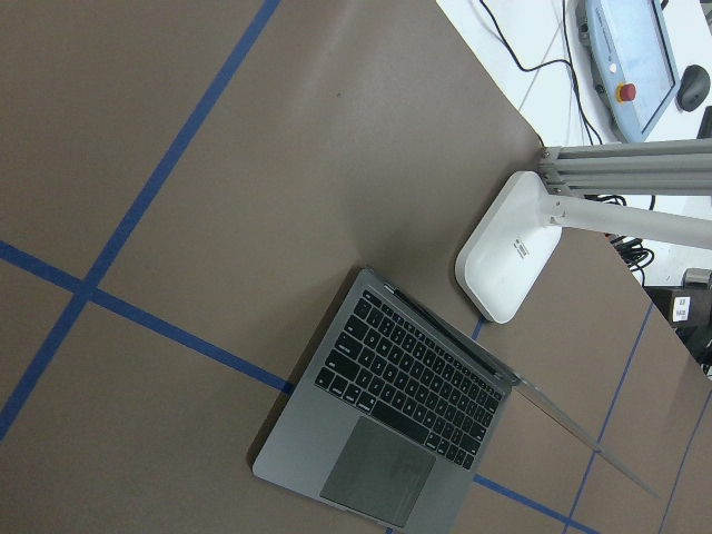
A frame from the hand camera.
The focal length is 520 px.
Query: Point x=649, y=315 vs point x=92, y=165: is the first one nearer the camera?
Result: no
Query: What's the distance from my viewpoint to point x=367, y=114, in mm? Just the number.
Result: 481
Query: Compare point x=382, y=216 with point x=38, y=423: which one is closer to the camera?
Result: point x=38, y=423
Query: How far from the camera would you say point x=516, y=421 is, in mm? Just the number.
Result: 694
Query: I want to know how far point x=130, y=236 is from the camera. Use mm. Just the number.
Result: 369
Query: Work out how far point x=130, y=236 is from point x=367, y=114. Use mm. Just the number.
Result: 238
